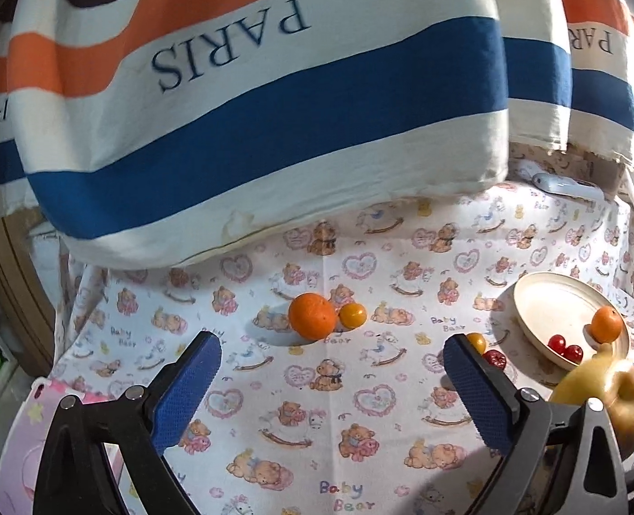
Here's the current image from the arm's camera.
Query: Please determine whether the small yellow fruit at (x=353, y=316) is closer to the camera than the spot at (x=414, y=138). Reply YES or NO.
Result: NO
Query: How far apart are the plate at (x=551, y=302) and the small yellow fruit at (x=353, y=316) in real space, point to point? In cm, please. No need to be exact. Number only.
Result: 28
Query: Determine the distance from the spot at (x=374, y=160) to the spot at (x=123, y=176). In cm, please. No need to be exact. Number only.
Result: 20
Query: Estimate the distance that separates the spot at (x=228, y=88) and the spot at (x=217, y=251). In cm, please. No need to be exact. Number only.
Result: 13
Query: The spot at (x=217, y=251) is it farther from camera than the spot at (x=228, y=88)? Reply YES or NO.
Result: YES
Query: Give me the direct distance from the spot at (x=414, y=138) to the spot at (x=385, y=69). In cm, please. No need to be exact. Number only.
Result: 5
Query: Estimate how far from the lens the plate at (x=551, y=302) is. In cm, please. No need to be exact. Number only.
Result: 27
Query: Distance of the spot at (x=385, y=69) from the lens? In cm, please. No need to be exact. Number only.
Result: 15
